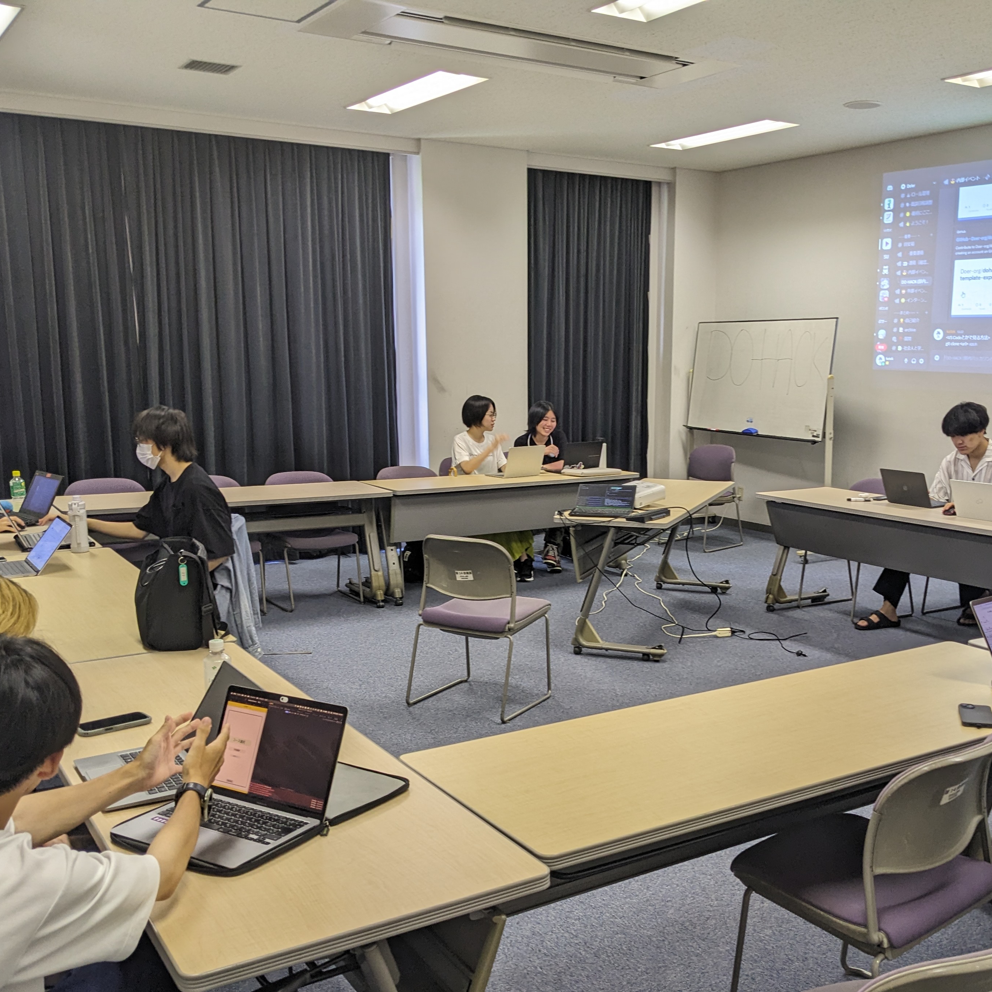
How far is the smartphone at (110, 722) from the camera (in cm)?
269.6
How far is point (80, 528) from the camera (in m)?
4.80
